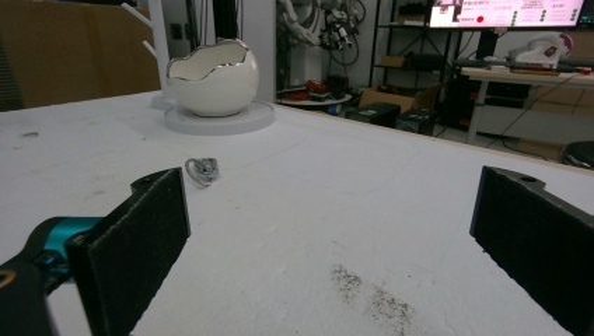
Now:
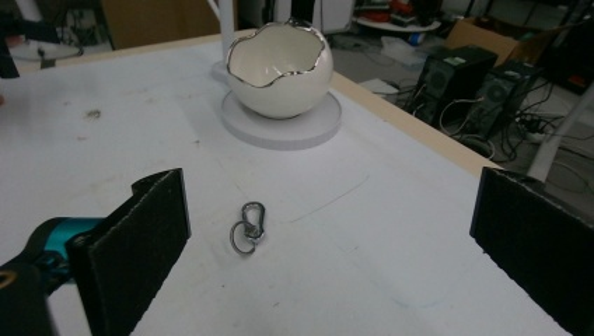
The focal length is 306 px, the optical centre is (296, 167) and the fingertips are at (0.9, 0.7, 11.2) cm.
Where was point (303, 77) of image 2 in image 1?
[235, 69]
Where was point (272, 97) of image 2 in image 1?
[210, 90]
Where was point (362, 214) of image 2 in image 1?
[304, 157]
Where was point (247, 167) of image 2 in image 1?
[195, 146]
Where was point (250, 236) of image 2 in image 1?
[205, 172]
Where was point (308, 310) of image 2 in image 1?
[269, 206]
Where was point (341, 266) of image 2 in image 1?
[292, 182]
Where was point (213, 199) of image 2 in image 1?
[165, 163]
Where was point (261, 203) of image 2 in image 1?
[211, 158]
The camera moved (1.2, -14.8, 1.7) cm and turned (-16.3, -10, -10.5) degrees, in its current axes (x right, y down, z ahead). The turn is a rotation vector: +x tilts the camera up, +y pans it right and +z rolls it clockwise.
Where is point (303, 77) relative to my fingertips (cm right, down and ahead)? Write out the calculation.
Match in image 1: (235, 69)
Lens distortion: small
Without the rotation = (235, 69) rotated by (16.3, 10, 10.5) degrees = (314, -43)
Parallax in y = -43 - 77 = -120 px
Pixels from centre = -43 - 167 = -210 px
Depth = (focal length * move down - pixels from centre * move ahead) / parallax = (306 * (-14.8) - (-210) * 1.7) / (-120) = (-4528.8 - (-357)) / (-120) = -4171.8 / (-120) = 34.8 cm
Right of the camera = (x - centre x) * depth / focal length = (303 - 296) * 34.8 / 306 = 0.8 cm
Down from the camera = (y - centre y) * depth / focal length = (77 - 167) * 34.8 / 306 = -10.2 cm
From the fingertips = (right, down, depth) - fingertips = (0.8, -10.2, 34.8) - (0.9, 0.7, 11.2) = (-0.1, -10.9, 23.6) cm
Between the fingers? no
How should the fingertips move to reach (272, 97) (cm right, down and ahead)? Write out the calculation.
Match in image 1: (210, 90)
Lens distortion: small
Without the rotation = (210, 90) rotated by (16.3, 10, 10.5) degrees = (284, -20)
Parallax in y = -20 - 97 = -117 px
Pixels from centre = -20 - 167 = -187 px
Depth = (focal length * move down - pixels from centre * move ahead) / parallax = (306 * (-14.8) - (-187) * 1.7) / (-117) = (-4528.8 - (-317.9)) / (-117) = -4210.9 / (-117) = 36.0 cm
Right of the camera = (x - centre x) * depth / focal length = (272 - 296) * 36.0 / 306 = -2.8 cm
Down from the camera = (y - centre y) * depth / focal length = (97 - 167) * 36.0 / 306 = -8.2 cm
From the fingertips = (right, down, depth) - fingertips = (-2.8, -8.2, 36.0) - (0.9, 0.7, 11.2) = (-3.7, -8.9, 24.8) cm
Between the fingers? no
